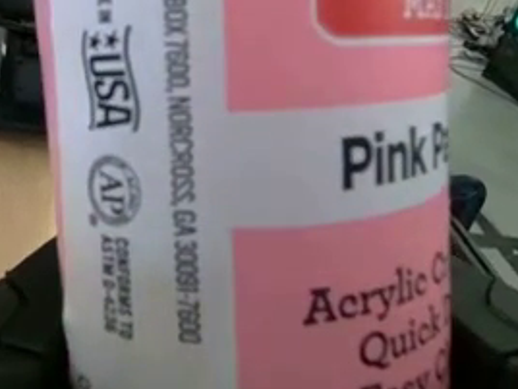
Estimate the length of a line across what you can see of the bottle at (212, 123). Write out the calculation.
Real size: about 4.0 cm
Edges: (47, 123), (447, 123)
Apparent size = 447 - 47 = 400 px
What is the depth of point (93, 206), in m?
0.059
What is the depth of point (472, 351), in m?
0.063
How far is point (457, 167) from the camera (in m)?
2.488
